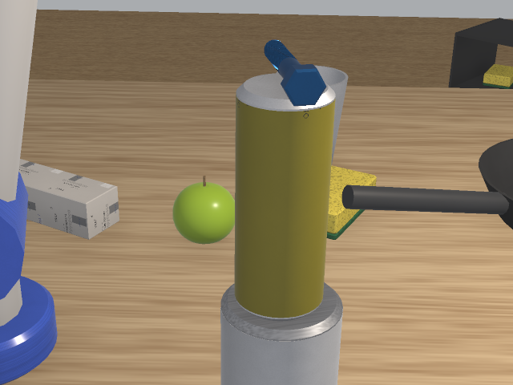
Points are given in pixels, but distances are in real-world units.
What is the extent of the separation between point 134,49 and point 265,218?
4.206 m

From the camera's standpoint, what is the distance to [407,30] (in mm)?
5010

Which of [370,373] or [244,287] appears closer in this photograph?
[244,287]

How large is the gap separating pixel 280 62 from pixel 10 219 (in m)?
0.228

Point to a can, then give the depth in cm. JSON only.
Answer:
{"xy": [280, 199], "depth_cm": 42.5}

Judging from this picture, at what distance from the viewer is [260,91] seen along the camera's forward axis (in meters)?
0.416

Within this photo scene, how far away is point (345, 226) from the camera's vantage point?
0.796 meters

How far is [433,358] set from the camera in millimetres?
613

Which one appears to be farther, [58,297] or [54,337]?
[58,297]

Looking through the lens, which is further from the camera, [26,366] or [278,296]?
[26,366]

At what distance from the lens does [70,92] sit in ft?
3.842

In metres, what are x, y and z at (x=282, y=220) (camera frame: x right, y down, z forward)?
(0.014, 0.015, 0.430)

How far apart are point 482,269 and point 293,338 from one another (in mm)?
338

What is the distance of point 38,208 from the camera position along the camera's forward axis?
79.2 cm

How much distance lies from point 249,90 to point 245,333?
0.140m

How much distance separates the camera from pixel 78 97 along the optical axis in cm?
115.2

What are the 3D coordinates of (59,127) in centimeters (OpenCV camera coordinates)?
(-25.5, -8.4, 104.1)

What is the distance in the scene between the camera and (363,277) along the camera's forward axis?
0.718 meters
